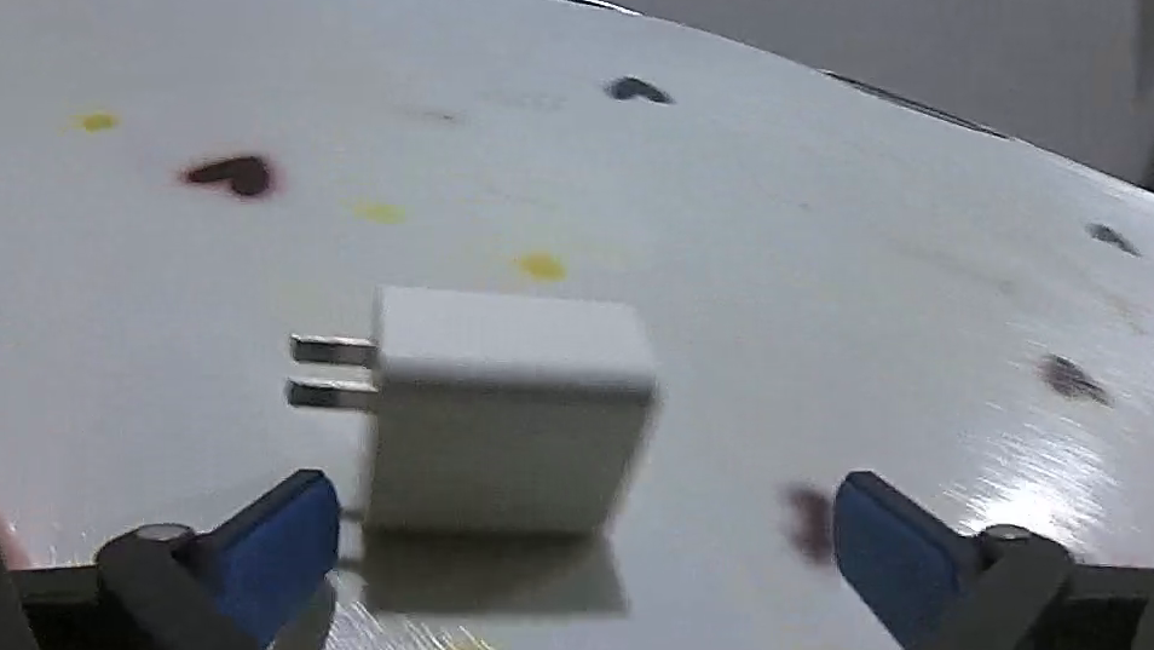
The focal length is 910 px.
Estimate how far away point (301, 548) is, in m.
0.125
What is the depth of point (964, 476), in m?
0.233
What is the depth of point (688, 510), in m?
0.202
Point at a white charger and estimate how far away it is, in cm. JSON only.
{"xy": [512, 409], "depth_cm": 16.2}
